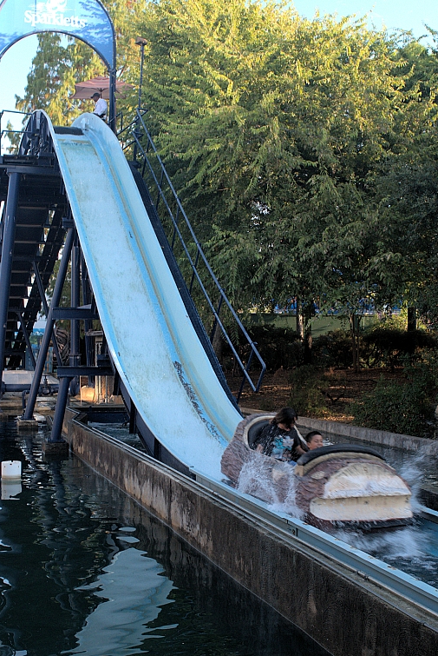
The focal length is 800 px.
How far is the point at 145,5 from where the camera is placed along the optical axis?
42.7m

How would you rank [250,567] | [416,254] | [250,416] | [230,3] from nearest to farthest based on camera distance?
[250,567]
[250,416]
[416,254]
[230,3]

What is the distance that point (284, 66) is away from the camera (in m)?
21.5

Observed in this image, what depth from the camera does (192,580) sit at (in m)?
7.36

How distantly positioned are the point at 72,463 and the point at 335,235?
876 cm

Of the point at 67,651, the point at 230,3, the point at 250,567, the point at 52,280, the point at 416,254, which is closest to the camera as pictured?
the point at 67,651

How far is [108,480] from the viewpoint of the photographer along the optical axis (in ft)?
41.0

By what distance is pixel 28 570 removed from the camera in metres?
7.71

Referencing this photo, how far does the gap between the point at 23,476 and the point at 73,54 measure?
35619 millimetres

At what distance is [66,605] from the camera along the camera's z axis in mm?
6690

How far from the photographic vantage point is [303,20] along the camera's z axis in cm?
2391

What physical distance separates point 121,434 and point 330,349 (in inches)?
538

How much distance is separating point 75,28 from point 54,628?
17.4m

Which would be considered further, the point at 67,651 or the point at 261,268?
the point at 261,268

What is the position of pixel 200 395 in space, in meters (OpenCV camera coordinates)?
(-0.29, 1.09, 12.74)

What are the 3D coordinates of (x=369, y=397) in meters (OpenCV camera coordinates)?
(3.40, 1.58, 18.06)

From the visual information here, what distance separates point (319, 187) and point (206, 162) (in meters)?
3.04

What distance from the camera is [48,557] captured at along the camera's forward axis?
8.20 metres

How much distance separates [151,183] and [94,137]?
21.0ft

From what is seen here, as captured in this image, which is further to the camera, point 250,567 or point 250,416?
point 250,416

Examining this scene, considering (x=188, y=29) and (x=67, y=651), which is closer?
(x=67, y=651)

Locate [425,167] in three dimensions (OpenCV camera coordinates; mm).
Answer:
(4255, -3303, 16622)

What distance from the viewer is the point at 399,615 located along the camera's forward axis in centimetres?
463
